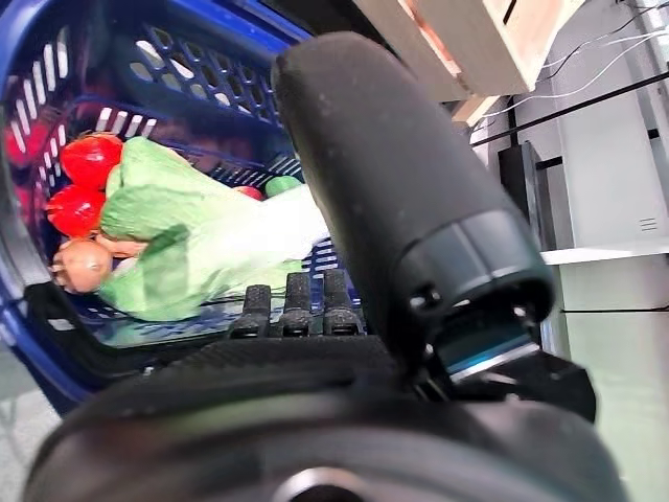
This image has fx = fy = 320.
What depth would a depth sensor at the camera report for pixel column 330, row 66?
80 mm
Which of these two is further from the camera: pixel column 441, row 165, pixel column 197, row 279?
pixel column 197, row 279
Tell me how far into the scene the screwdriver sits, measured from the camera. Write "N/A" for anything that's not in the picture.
N/A
